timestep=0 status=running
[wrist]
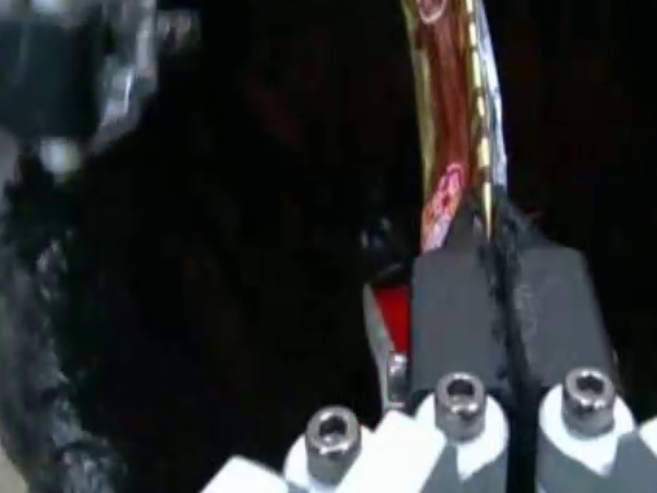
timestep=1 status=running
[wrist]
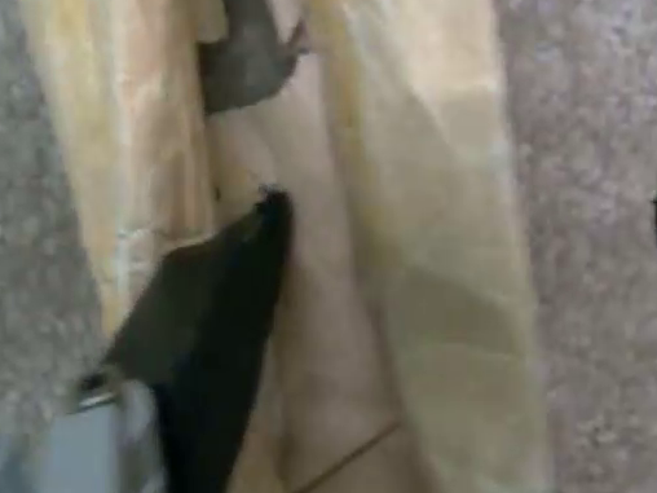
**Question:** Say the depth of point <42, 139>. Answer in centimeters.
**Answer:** 12.7 centimetres.

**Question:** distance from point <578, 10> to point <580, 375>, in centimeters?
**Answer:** 6.3 centimetres.

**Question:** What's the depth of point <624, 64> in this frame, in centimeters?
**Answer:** 13.7 centimetres.

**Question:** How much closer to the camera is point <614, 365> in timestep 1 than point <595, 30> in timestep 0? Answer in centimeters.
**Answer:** 11.4 centimetres.

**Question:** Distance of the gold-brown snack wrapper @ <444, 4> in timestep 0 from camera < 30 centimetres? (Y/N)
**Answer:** Y.

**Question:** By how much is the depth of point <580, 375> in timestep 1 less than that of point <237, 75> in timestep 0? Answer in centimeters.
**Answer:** 14.2 centimetres.

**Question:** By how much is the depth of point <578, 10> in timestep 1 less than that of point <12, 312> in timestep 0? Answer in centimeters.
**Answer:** 6.5 centimetres.

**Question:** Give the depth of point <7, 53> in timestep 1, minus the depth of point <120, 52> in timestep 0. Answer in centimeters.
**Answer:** -8.6 centimetres.

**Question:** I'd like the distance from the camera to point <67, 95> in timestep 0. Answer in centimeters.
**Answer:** 19.5 centimetres.

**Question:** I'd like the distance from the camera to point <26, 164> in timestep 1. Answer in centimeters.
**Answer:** 12.7 centimetres.

